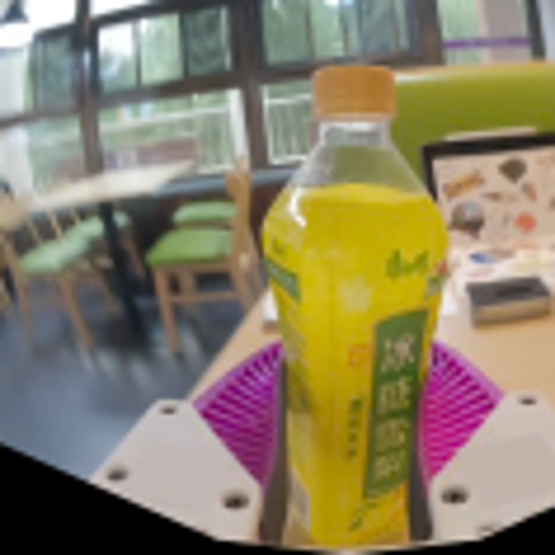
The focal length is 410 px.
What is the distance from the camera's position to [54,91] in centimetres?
274.5

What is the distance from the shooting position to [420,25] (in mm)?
2456

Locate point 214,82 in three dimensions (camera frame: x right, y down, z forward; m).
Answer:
(-0.516, -1.408, 2.788)

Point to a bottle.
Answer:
[359, 317]

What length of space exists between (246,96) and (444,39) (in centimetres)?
156.1

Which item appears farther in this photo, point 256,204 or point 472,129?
point 256,204

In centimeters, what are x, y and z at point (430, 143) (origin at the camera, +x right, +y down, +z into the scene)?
(24.4, -21.1, 60.0)

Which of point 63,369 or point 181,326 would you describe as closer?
point 63,369

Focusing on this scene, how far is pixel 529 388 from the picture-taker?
259 mm

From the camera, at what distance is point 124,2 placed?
2.533 meters

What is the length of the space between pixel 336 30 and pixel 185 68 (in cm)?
117.3

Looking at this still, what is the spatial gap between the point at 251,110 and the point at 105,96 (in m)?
1.213

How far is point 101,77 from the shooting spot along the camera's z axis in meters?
2.767

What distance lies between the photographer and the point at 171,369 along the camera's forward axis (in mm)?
1821

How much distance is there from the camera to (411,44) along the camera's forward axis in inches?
99.76

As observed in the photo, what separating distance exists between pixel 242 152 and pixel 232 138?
0.423 ft

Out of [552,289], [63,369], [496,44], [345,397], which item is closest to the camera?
[345,397]

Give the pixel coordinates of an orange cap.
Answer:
[359, 96]

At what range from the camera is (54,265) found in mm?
1788
